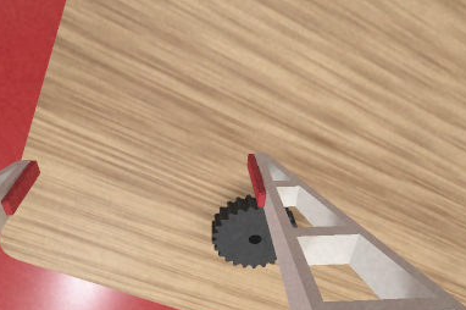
The gear is to the right of the end effector, true?
Yes.
How far off is the spot at (145,153) from the hand's fingertips?
Roughly 0.064 m.
How much more must the gripper move forward for its fingers to be level with the gear?
Roughly 0.040 m.
Teleop check: in the wrist view, should I jog up or down to line up with the gear, and how far?
Down 0.079 m.
